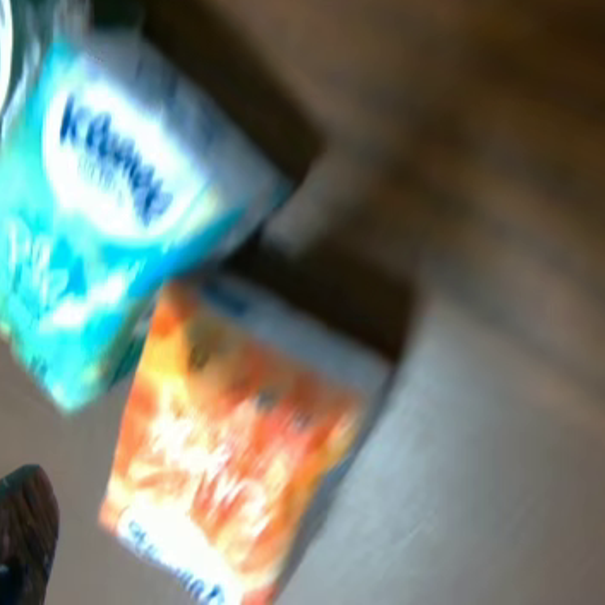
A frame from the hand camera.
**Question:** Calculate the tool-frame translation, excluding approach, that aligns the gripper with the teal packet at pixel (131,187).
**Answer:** The sideways and vertical offset from the gripper's axis to the teal packet at pixel (131,187) is 3.8 cm left and 4.5 cm up.

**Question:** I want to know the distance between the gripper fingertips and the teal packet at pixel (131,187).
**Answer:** Around 6.9 cm to the teal packet at pixel (131,187).

